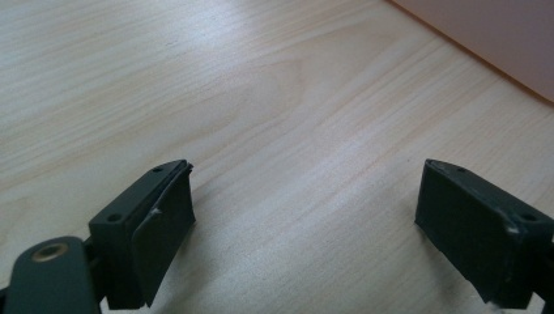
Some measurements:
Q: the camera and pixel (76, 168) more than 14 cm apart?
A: No.
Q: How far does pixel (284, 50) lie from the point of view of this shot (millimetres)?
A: ~144 mm.
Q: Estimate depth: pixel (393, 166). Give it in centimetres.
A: ~11.3 cm.
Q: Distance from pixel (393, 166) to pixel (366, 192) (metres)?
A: ~0.017 m.
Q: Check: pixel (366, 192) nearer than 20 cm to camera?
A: Yes.
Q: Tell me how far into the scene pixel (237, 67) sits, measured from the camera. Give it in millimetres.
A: ~138 mm.
